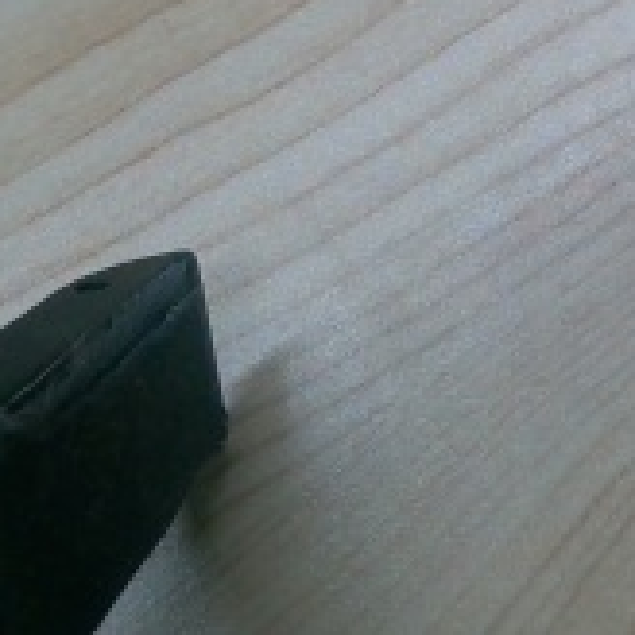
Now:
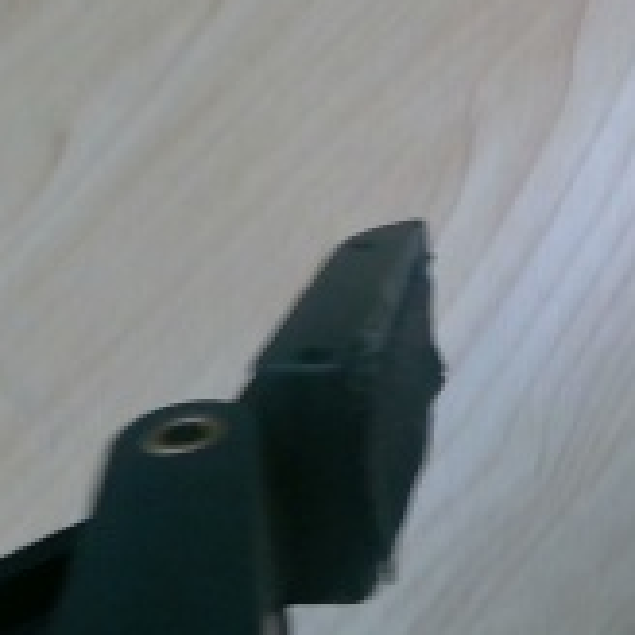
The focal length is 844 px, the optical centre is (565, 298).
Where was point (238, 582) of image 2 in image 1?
on the gripper
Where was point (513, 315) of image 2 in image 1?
out of view
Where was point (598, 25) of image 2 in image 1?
out of view
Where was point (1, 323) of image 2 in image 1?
out of view
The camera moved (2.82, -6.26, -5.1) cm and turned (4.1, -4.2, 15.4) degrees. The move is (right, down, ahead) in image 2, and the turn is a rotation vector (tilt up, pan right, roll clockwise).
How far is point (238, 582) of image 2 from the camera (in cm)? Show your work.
Match in image 1: it moves with the camera, so can't triangulate
Depth ~ 5.9 cm
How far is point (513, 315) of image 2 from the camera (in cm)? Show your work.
Match in image 1: out of view, so can't triangulate
Depth ~ 18.2 cm
